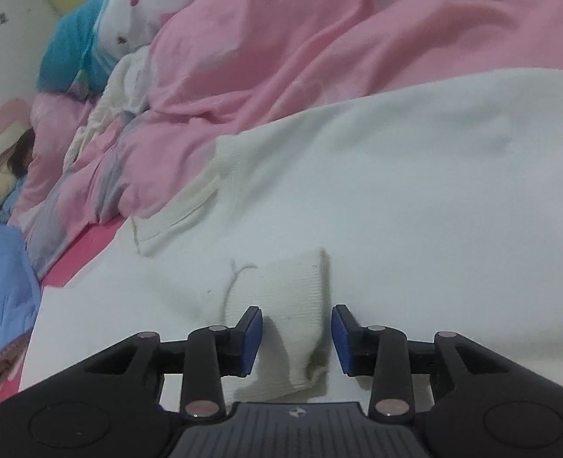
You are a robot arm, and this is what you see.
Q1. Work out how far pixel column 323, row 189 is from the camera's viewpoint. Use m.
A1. 0.209 metres.

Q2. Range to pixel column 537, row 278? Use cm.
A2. 10.5 centimetres.

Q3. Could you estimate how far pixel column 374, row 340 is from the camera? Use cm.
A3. 9.3 centimetres.

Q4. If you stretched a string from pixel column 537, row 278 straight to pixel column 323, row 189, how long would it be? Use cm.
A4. 13.8 centimetres.

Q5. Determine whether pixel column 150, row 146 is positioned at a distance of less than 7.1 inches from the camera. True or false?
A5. False.

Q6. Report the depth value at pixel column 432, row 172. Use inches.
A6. 6.7 inches.

